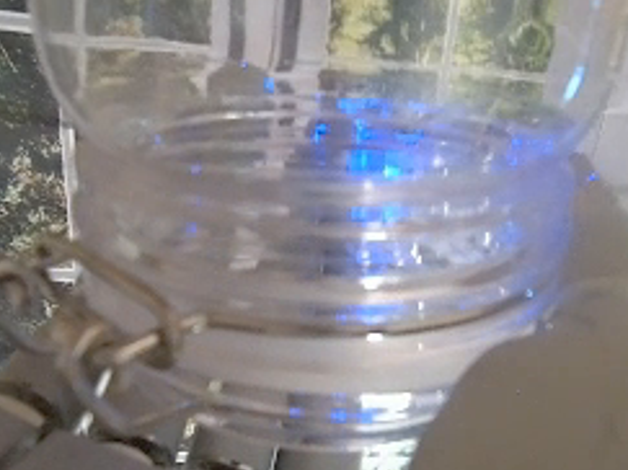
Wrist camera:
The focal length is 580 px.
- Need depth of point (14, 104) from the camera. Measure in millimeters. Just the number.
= 504
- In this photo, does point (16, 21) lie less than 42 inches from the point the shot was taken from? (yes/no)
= Yes
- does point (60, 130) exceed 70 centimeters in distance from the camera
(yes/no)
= No
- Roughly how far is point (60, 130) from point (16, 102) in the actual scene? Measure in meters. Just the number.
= 0.038
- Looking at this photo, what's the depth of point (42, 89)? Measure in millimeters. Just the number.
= 504
